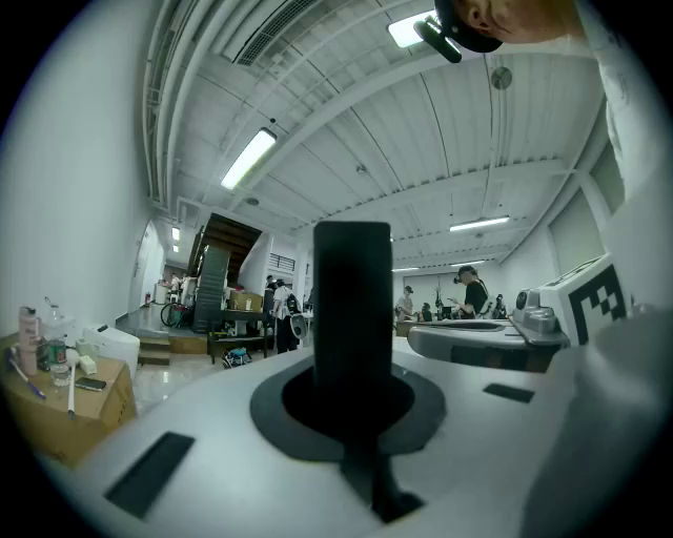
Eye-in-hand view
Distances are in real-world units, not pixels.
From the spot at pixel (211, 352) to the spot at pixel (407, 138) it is thirteen feet.
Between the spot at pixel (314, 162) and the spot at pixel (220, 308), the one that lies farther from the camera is the spot at pixel (220, 308).
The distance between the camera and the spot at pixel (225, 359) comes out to six feet.
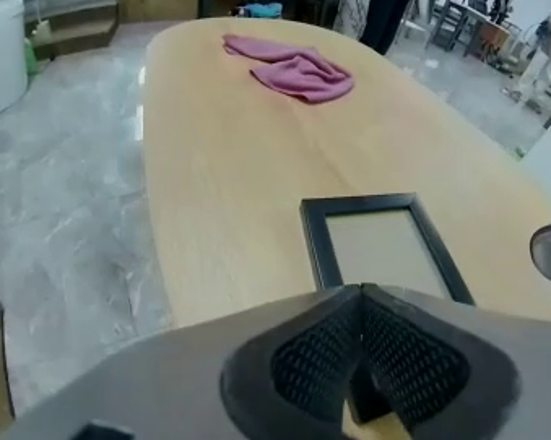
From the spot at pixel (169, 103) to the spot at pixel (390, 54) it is eight feet.
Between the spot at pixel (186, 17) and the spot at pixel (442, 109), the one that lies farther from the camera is the spot at pixel (186, 17).
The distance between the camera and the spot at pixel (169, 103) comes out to one foot.
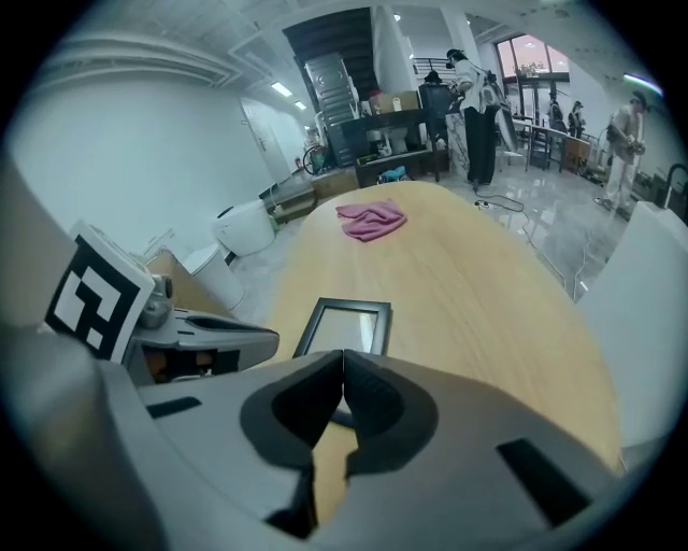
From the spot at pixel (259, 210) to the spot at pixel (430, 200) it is five feet.
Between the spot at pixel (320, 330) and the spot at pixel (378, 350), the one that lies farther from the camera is the spot at pixel (320, 330).
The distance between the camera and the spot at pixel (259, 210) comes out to five feet.
